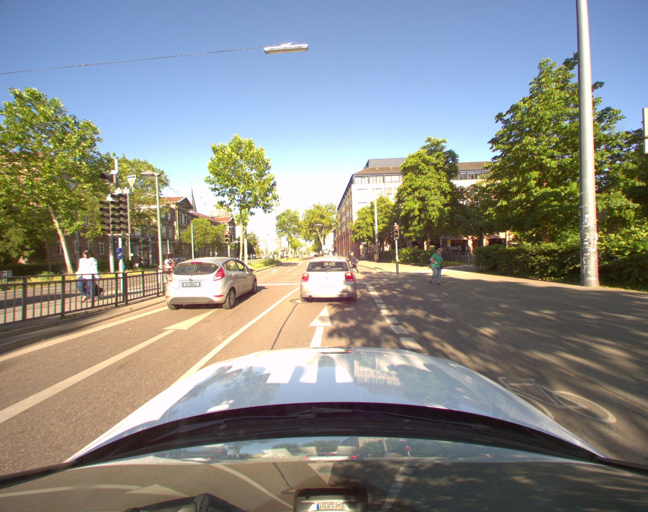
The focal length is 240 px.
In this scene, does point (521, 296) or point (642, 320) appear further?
point (521, 296)

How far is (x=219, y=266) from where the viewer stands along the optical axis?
6.64 metres

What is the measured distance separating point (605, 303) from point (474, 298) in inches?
108

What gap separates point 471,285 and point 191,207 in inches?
3215

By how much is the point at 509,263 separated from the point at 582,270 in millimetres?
3970

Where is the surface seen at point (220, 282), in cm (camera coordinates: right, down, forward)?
(-285, 72, 642)

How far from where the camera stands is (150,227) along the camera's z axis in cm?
3842

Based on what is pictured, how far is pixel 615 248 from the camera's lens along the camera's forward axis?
8.10 meters

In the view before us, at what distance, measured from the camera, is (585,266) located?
834 cm

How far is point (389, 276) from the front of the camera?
15711 millimetres

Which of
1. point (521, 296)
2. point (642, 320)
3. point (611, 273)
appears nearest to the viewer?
point (642, 320)

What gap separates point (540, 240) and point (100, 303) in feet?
60.0

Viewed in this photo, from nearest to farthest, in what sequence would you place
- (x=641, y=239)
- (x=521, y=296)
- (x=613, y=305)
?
(x=613, y=305) → (x=521, y=296) → (x=641, y=239)

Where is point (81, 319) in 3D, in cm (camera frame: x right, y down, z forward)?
(-565, 146, 554)

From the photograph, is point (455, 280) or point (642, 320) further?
point (455, 280)

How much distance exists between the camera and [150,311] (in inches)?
256

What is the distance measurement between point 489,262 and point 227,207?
20.1m

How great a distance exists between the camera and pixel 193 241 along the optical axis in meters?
64.5

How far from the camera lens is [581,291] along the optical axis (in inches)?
294

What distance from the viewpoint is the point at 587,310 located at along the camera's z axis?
551cm

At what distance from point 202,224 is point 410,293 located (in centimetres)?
6850

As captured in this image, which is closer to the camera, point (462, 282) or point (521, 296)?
point (521, 296)

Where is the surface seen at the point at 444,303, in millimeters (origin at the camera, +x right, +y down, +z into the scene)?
(3345, 1384, 7023)
